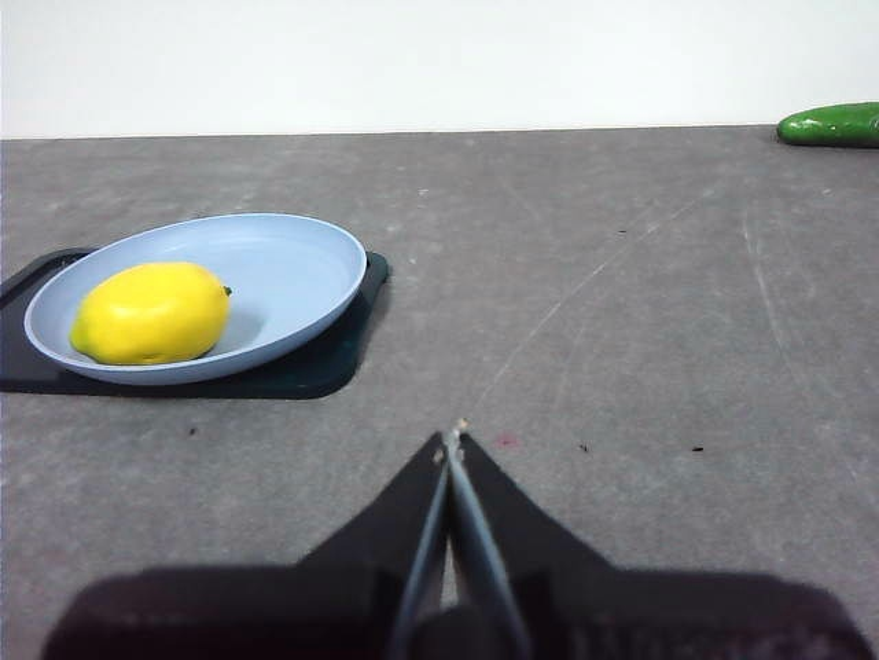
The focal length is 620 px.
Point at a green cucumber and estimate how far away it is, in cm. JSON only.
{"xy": [831, 124], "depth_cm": 60.5}
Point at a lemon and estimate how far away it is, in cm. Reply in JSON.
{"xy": [149, 314], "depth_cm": 31.2}
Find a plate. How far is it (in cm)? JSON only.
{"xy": [290, 275], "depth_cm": 42.3}
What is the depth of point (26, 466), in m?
0.298
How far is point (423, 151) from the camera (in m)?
0.672
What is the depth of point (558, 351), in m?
0.357
